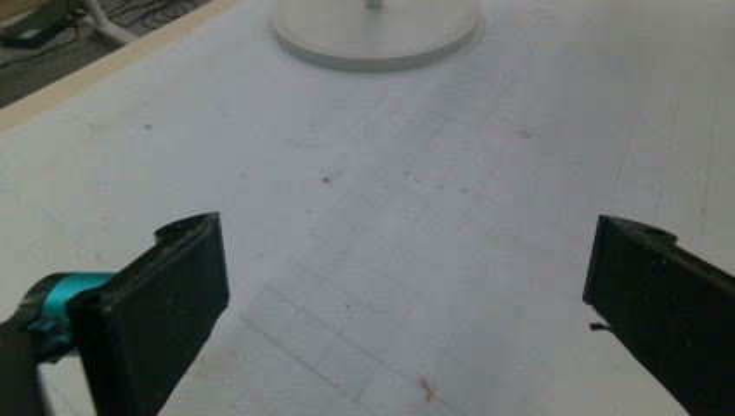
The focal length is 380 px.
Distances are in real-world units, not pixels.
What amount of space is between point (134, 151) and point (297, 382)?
0.21 meters

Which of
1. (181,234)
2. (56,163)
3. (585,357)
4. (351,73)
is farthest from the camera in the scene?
(351,73)

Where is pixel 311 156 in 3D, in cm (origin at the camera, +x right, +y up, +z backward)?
(-3.8, 3.5, -26.2)

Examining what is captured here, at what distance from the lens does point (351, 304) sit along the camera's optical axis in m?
0.19

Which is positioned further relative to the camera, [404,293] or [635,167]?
[635,167]

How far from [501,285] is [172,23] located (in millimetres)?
420

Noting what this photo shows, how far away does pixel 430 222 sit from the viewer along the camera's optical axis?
0.22 metres

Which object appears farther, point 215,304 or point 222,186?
point 222,186

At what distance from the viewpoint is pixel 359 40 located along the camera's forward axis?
1.110 feet

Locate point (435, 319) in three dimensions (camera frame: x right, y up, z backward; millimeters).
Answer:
(35, -56, -186)

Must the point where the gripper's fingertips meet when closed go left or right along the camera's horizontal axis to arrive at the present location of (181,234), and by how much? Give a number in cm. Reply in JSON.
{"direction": "left", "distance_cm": 5.0}

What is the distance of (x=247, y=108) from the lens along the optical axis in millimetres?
300

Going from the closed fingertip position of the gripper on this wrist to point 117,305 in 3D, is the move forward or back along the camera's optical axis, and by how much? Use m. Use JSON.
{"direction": "back", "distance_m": 0.056}

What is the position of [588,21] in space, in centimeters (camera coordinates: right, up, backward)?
(22.6, 18.8, -37.7)

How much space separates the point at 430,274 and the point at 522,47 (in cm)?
26.0

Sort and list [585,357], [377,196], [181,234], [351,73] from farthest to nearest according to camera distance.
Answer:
[351,73]
[377,196]
[585,357]
[181,234]

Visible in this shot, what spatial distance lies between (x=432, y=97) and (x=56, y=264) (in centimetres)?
27.5

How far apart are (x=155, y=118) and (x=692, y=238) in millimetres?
372

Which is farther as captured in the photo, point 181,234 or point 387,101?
point 387,101

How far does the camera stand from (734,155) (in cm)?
25.4

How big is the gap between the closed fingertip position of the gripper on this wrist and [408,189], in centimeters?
13.0

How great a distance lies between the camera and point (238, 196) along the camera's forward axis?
24.1 centimetres

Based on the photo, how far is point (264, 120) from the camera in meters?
0.29

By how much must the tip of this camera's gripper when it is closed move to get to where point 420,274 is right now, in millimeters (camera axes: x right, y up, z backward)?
(19, -30, -90)

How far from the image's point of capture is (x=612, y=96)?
0.30 metres

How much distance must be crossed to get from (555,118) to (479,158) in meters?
0.08

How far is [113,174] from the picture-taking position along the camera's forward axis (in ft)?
0.84
